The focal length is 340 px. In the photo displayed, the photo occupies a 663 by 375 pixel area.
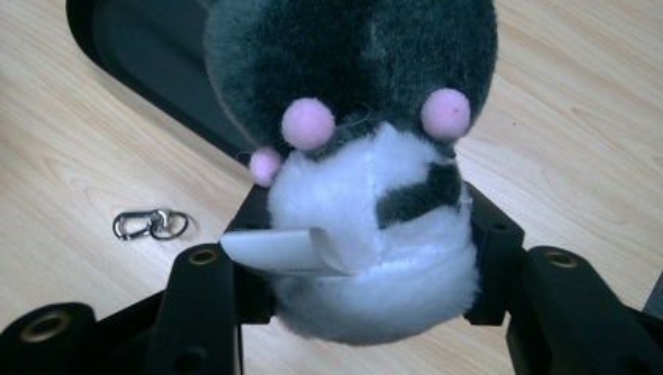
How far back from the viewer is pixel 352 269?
6.4 centimetres

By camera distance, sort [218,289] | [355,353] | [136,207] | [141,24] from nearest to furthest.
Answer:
[218,289] → [355,353] → [136,207] → [141,24]

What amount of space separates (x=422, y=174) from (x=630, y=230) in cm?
31.0

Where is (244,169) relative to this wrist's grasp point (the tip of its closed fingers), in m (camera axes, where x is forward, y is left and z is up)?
(0.174, 0.081, 0.021)

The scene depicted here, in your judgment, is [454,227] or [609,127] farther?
[609,127]

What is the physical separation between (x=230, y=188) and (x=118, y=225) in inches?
3.83

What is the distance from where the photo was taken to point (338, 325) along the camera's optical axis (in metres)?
0.067

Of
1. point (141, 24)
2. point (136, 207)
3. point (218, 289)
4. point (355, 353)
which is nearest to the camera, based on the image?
point (218, 289)

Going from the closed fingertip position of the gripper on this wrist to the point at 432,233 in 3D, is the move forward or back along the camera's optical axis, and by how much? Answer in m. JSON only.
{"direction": "back", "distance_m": 0.046}

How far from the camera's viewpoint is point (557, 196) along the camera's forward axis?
278mm

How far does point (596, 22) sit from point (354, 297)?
0.370m

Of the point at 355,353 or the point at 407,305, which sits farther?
the point at 355,353

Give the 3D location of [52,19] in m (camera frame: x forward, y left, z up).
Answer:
(0.311, 0.256, 0.155)

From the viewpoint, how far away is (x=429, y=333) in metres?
0.264

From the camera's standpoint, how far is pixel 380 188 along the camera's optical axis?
0.208 ft

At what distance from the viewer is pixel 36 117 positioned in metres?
0.298

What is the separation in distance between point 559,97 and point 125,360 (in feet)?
1.132

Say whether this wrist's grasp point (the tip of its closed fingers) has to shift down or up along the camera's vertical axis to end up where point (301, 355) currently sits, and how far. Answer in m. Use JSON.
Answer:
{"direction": "down", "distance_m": 0.125}

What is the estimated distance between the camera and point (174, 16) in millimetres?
306

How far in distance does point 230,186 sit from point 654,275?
0.350 m

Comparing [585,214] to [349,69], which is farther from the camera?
[585,214]

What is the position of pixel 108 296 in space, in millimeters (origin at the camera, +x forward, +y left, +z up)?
(273, 180, -88)

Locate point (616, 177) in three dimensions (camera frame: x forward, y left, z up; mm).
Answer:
(280, -238, 8)

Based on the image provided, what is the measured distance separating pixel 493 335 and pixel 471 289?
0.767 feet

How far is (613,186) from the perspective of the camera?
10.98 inches

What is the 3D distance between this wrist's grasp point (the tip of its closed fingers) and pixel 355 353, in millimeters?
195

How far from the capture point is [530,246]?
0.895ft
